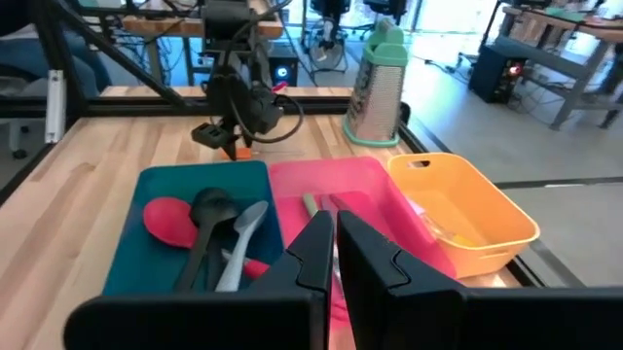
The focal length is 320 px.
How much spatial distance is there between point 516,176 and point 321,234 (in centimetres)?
256.2

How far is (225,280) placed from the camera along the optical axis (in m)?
0.304

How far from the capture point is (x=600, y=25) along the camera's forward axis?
2.445 m

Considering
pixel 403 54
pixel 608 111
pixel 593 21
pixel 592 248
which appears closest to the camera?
pixel 403 54

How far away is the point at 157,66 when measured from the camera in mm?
1680

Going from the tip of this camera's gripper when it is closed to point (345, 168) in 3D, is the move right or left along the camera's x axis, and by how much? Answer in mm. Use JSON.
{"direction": "right", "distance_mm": 49}

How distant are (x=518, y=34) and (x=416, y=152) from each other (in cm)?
353.1

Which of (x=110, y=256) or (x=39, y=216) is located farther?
(x=39, y=216)

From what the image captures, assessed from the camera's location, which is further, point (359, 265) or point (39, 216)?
point (39, 216)

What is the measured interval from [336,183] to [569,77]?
3.183 metres

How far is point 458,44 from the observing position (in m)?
4.612

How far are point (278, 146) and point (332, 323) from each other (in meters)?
0.392

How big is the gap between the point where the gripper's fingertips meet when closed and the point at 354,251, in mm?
32

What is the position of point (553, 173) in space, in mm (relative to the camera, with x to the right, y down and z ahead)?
(1765, 6, 2267)

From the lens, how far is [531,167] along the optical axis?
2.308 m

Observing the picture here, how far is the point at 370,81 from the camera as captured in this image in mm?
629

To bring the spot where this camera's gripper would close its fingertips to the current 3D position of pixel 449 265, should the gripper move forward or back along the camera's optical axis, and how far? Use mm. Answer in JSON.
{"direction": "forward", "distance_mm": 255}

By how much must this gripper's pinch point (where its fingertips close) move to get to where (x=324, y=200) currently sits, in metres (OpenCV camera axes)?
(0.015, 0.029, 0.426)

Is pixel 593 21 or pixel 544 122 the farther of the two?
pixel 544 122

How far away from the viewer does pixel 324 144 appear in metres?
0.685

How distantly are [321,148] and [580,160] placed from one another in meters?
2.732

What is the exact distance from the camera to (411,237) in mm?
437

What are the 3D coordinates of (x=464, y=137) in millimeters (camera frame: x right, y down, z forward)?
(1290, -292, 2619)

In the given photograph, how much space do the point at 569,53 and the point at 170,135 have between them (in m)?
3.578

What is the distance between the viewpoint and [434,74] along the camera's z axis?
153.66 inches

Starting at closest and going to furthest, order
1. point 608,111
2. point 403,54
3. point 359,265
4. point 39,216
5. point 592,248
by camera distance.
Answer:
point 359,265 < point 39,216 < point 403,54 < point 592,248 < point 608,111

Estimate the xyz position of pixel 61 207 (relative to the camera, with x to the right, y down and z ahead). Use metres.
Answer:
(-0.373, 0.053, 0.472)
